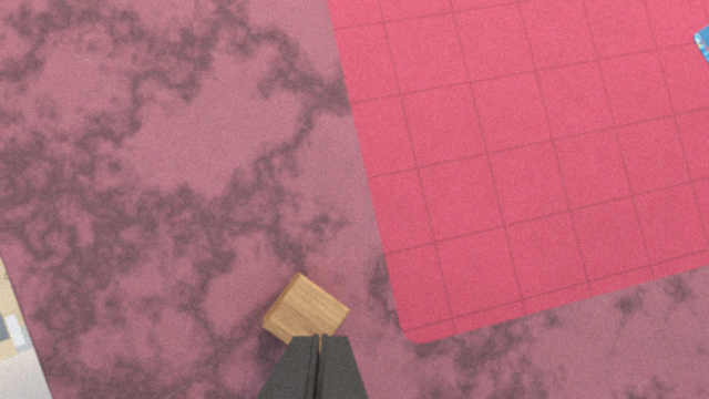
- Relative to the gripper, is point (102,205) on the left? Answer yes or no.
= Yes
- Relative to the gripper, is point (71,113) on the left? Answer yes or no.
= Yes
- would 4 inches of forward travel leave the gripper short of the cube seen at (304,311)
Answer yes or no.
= No
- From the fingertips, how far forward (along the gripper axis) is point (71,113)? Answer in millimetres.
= 85
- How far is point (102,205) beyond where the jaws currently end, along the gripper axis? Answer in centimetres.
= 6.9
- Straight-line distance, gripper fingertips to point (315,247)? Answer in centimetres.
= 7.6
